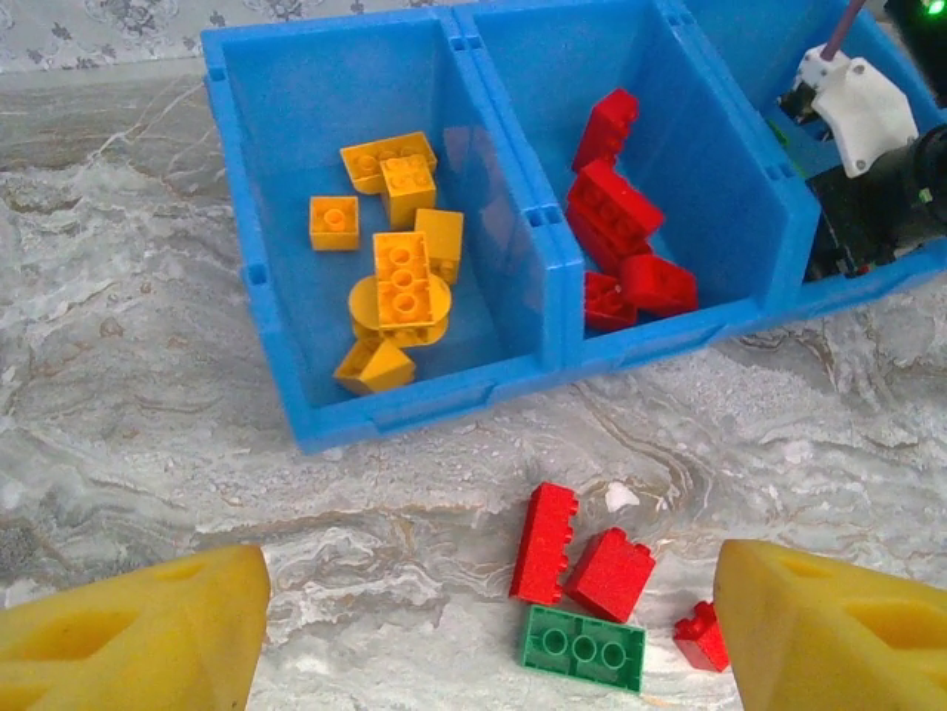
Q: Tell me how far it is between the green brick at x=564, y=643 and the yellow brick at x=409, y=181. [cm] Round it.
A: about 30 centimeters
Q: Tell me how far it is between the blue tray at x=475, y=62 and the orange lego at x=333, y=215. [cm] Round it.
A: about 13 centimeters
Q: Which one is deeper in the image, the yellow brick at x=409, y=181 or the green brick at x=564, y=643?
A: the yellow brick
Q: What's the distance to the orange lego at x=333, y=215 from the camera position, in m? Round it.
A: about 0.39 meters
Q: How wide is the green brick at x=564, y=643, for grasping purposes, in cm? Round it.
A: about 3 centimeters
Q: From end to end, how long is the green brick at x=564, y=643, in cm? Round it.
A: about 6 centimeters
